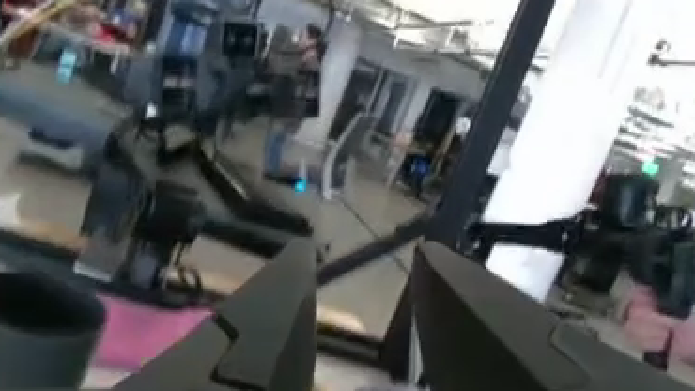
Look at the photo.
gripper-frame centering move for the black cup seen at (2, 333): 15 centimeters left and 12 centimeters down.
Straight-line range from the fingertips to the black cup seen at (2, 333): 24 centimeters.
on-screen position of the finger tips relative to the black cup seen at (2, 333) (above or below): Above.
